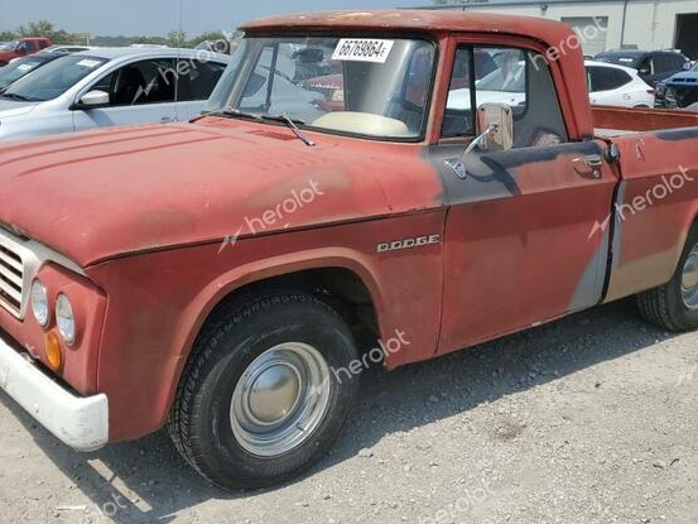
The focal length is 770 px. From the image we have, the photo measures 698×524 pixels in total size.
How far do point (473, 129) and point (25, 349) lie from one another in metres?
2.22

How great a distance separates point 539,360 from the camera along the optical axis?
4.69 metres

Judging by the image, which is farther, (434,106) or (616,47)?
(616,47)

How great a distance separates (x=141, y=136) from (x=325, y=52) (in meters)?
1.02

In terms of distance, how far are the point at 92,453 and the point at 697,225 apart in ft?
12.7

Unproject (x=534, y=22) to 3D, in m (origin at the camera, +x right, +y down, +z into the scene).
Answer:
(0.98, -1.26, 4.03)

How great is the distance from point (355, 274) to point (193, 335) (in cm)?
79

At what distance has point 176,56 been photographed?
795 centimetres

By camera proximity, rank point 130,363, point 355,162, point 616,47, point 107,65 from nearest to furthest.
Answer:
point 130,363
point 355,162
point 107,65
point 616,47

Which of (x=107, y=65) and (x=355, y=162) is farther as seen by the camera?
(x=107, y=65)

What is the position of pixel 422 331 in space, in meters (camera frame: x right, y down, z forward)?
(0.34, 0.32, 3.53)

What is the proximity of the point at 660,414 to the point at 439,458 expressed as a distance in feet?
4.41

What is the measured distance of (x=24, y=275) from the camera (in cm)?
298

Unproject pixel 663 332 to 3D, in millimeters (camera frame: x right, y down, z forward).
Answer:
(2160, 486, 5244)

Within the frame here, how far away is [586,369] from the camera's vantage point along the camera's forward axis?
4.61m

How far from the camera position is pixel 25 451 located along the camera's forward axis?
3.54 meters

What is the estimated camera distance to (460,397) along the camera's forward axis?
4191mm

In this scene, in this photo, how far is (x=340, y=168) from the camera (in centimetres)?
327

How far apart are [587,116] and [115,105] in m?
5.03

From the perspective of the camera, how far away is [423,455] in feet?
11.9

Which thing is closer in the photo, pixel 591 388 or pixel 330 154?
pixel 330 154

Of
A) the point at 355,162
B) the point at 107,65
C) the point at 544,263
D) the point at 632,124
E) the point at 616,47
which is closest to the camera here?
the point at 355,162

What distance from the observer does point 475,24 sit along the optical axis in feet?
12.1
